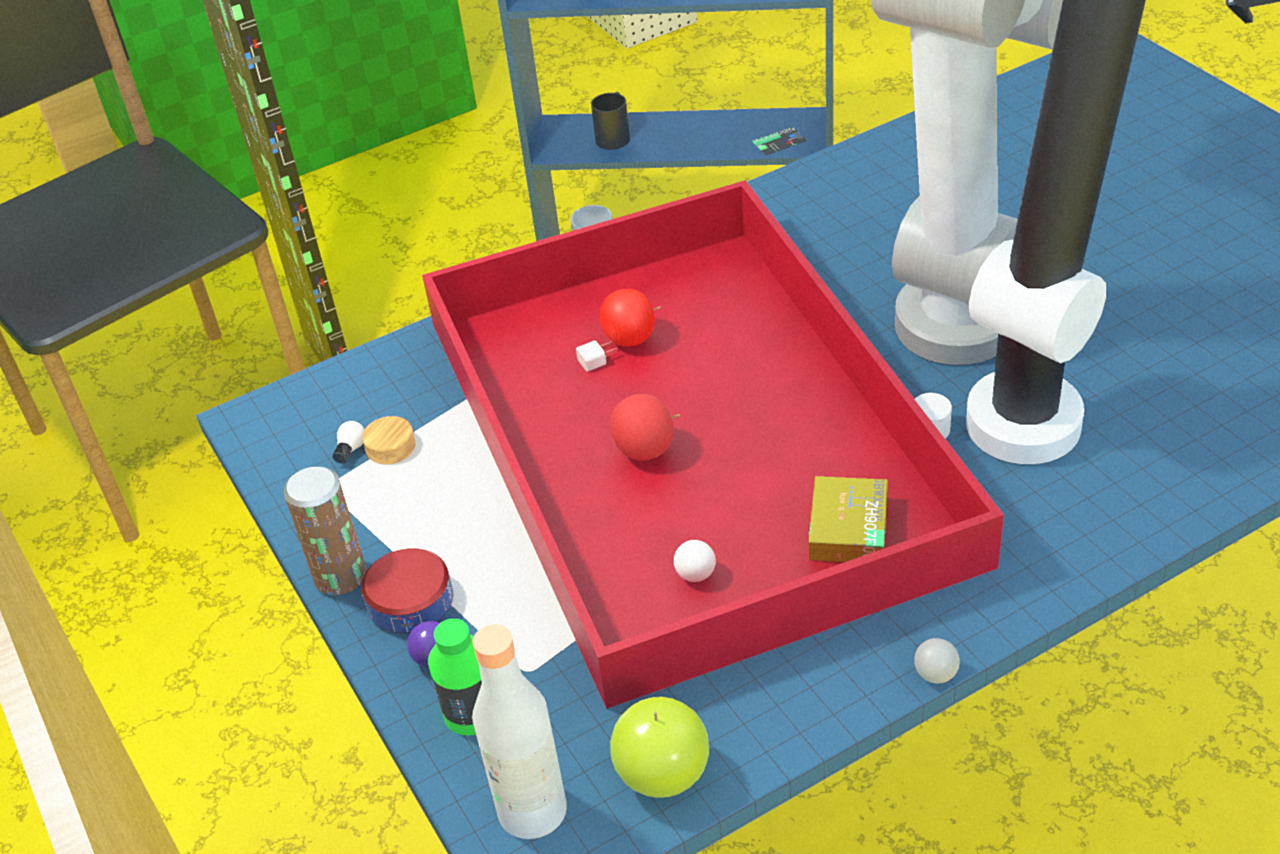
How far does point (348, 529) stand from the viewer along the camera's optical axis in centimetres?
152.8

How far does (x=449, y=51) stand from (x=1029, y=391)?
229.4cm

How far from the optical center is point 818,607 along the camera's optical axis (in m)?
1.463

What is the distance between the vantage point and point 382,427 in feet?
5.606

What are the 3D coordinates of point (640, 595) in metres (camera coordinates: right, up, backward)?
(0.000, -0.162, -1.535)

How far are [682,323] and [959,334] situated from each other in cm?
31.4

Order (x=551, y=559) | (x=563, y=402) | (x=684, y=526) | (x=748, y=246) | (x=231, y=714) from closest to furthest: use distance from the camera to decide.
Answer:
1. (x=551, y=559)
2. (x=684, y=526)
3. (x=563, y=402)
4. (x=748, y=246)
5. (x=231, y=714)

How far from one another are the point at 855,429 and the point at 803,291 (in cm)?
19.7

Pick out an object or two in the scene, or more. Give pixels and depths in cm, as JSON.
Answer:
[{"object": "ball", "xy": [936, 660], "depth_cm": 140.9}]

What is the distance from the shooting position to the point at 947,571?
1499mm

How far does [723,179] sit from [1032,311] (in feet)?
6.459

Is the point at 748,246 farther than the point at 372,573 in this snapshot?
Yes

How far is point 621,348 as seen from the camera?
1801 millimetres

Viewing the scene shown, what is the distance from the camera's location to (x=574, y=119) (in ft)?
9.959

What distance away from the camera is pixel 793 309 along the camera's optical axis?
1.825 metres

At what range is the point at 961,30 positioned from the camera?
1.411 m

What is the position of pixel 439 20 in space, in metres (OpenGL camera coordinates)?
(-0.441, 0.894, -3.512)

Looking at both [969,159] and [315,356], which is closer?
[969,159]
